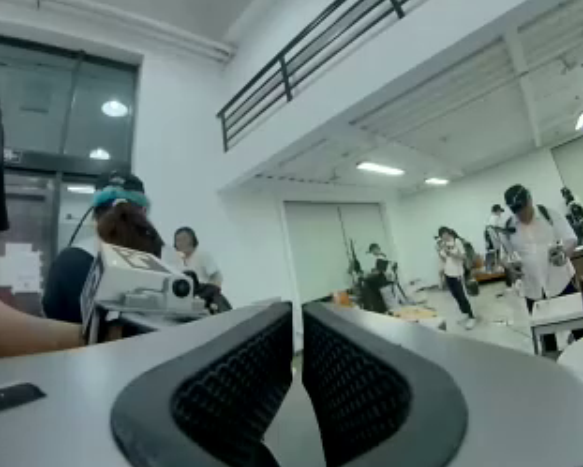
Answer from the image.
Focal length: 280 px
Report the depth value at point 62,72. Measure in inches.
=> 113.5 in
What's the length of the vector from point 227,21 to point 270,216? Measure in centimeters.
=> 324.5 cm
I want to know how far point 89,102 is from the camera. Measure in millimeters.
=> 3130 mm
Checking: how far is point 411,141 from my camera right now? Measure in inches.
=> 148.7 in
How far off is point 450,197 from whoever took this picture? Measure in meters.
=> 6.031 m
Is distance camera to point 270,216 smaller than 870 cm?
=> yes
